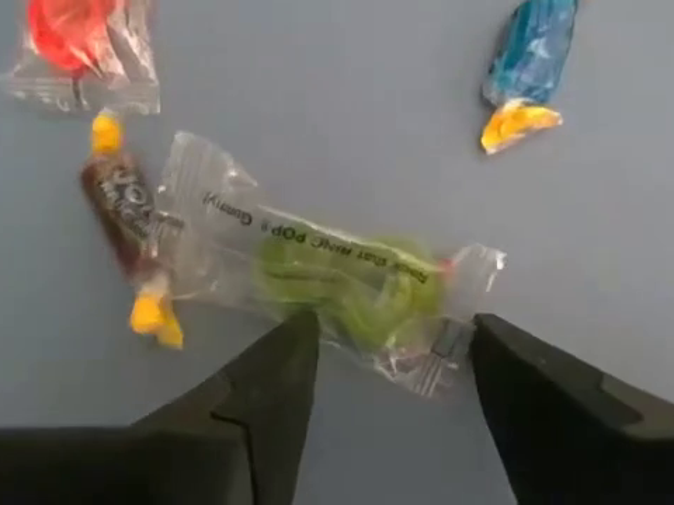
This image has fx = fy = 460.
Input: Range to point (x=334, y=126)?
Output: 116 mm
Input: Range to point (x=510, y=76)?
Output: 109 mm
Input: Range to point (x=431, y=209)?
Output: 112 mm
Input: Range to point (x=138, y=317)?
Output: 107 mm
Input: Range to point (x=245, y=292)?
Output: 110 mm
Input: Range to point (x=562, y=211)?
Output: 111 mm
